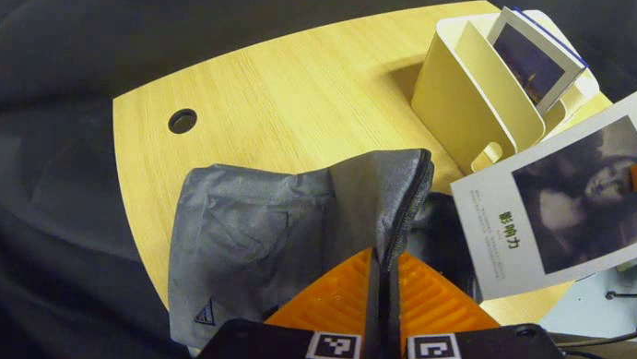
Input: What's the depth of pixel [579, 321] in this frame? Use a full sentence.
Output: Looking through the camera, pixel [579, 321] is about 28.6 inches away.
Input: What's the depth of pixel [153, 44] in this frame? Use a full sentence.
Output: Looking through the camera, pixel [153, 44] is about 17.1 inches away.
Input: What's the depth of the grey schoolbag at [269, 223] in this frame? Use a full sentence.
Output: Looking through the camera, the grey schoolbag at [269, 223] is about 15.5 inches away.
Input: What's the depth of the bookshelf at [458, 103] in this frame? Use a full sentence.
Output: Looking through the camera, the bookshelf at [458, 103] is about 15.0 inches away.
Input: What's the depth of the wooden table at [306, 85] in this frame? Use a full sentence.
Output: Looking through the camera, the wooden table at [306, 85] is about 20.7 inches away.
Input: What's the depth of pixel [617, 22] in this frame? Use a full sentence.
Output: Looking through the camera, pixel [617, 22] is about 19.4 inches away.
